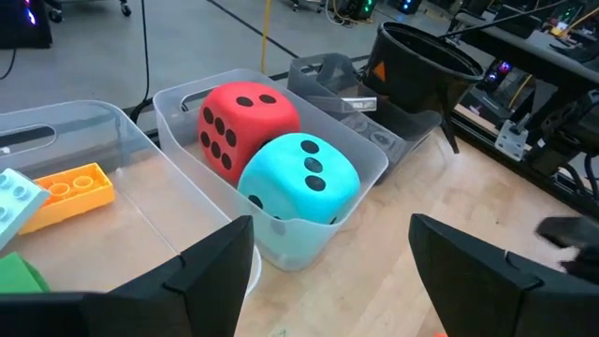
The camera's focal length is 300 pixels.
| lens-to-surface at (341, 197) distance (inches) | 9.4 |
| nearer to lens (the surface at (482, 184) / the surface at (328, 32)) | surface at (482, 184) |
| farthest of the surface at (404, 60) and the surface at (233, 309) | surface at (404, 60) |
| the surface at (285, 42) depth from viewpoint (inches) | 113.7 |
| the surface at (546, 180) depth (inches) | 20.8 |
